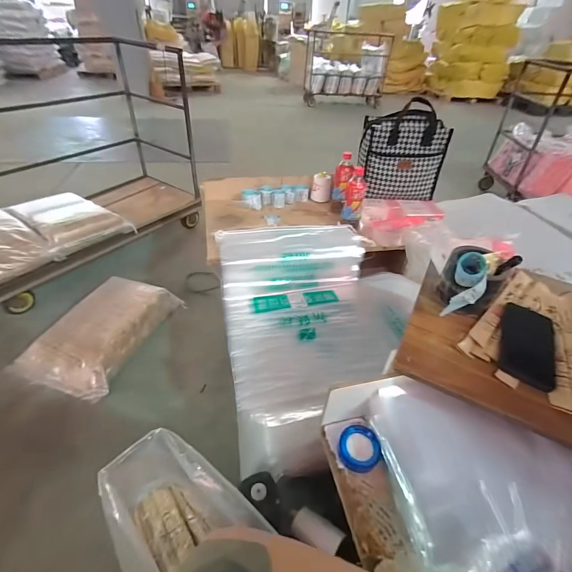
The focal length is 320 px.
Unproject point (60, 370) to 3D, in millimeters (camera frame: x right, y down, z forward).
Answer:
(-756, 283, 1075)

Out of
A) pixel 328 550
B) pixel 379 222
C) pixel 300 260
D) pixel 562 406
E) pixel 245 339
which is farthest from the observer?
pixel 379 222

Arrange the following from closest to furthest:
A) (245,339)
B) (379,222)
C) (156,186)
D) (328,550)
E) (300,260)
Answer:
(328,550), (245,339), (300,260), (379,222), (156,186)

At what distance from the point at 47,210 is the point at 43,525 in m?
1.356

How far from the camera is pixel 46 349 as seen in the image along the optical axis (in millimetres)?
1120

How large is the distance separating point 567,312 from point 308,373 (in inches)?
20.78

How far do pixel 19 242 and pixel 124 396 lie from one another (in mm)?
780

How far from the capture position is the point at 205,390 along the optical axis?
114.1cm

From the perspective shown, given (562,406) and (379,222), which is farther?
(379,222)

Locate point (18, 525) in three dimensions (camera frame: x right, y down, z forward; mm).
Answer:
(-653, 584, 782)

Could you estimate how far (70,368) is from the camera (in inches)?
42.28

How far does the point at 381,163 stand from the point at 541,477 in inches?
37.48

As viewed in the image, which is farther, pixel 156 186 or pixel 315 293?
pixel 156 186

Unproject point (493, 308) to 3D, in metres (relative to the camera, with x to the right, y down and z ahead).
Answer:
(0.380, 0.041, 0.585)

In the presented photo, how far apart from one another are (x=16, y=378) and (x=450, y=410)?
127.8cm

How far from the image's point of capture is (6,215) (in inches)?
58.17

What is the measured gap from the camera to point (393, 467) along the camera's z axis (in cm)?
48.7

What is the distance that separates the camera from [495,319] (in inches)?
22.30

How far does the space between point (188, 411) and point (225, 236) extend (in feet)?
1.921

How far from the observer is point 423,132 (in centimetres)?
106.3

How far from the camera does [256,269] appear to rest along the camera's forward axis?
943 mm

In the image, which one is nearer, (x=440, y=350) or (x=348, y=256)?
(x=440, y=350)

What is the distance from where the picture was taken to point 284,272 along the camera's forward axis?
3.264 feet
